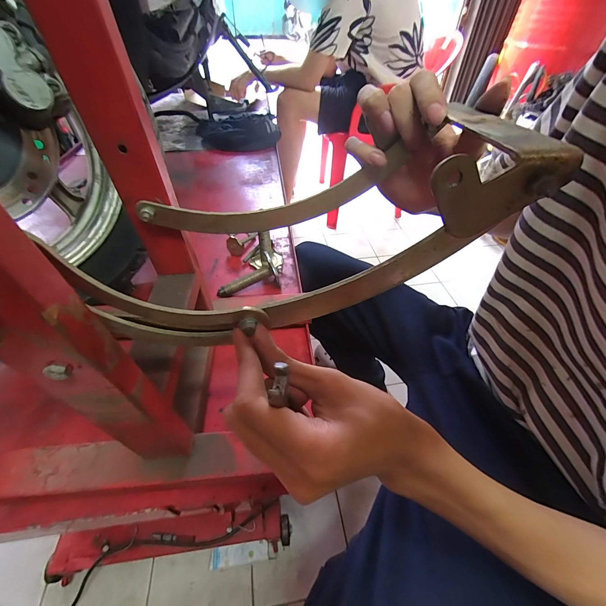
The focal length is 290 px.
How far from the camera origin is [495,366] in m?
0.362

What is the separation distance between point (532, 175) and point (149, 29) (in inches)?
22.76

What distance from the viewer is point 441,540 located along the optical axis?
0.248 metres

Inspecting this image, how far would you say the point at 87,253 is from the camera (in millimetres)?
367

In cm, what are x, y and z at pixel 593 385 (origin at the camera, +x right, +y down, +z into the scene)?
(27.8, 7.9, 27.4)

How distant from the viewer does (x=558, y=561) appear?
0.189 metres

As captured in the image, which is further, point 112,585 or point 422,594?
point 112,585

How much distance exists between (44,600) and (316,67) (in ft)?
5.284

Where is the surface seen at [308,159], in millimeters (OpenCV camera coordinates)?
(31, -856, 1715)

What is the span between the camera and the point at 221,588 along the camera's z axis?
56.8 cm

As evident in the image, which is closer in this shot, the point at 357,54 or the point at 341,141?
the point at 357,54

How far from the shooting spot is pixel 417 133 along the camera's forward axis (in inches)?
8.06

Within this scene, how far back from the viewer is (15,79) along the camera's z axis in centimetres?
24.5

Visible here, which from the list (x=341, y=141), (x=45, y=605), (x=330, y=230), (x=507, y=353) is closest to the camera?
(x=507, y=353)

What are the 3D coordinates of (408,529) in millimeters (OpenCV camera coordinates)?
(95, 203, 257)

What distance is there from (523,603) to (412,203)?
0.354 metres

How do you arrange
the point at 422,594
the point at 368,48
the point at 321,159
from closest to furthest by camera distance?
the point at 422,594 → the point at 368,48 → the point at 321,159

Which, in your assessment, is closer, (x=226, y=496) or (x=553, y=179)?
(x=553, y=179)

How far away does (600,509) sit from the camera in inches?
10.57

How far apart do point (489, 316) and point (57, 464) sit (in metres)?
0.476

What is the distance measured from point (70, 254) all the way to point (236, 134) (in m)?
0.672

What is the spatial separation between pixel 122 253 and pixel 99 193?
0.263 feet

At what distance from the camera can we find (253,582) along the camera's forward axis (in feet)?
1.894
